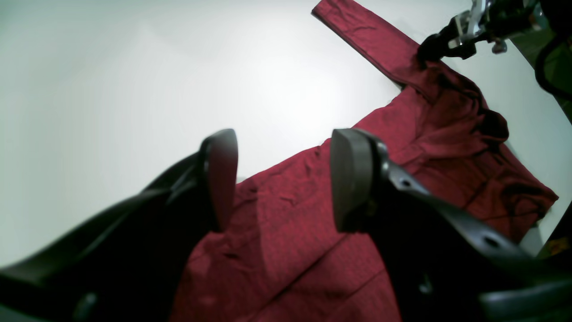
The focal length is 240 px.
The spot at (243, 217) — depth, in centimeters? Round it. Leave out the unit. 21
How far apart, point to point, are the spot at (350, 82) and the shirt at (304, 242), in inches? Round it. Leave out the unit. 9
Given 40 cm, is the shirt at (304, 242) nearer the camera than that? Yep.
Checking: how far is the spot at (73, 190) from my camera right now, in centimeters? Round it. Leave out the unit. 18
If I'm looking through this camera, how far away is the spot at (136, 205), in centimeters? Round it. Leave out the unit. 6
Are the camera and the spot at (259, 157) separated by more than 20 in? Nope.
